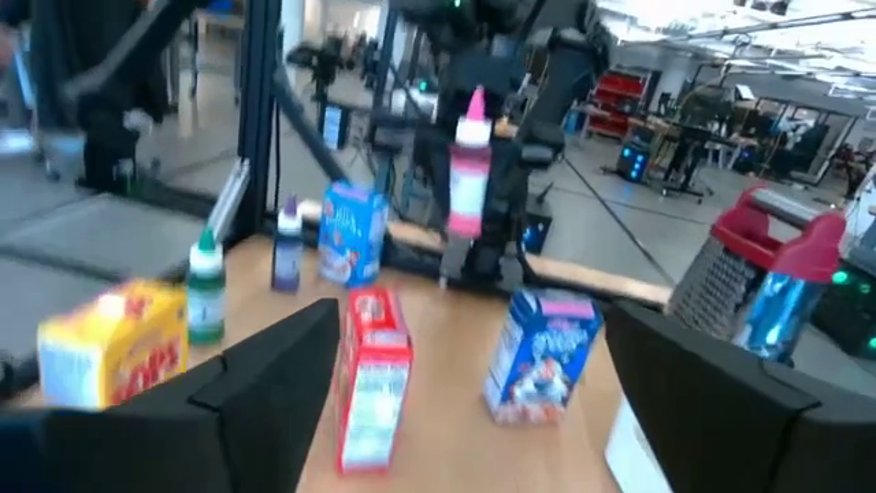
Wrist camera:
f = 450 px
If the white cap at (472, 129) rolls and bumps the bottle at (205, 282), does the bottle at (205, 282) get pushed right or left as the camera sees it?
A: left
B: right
A: left
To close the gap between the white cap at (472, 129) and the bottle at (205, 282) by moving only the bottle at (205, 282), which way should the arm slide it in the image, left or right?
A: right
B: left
A: right
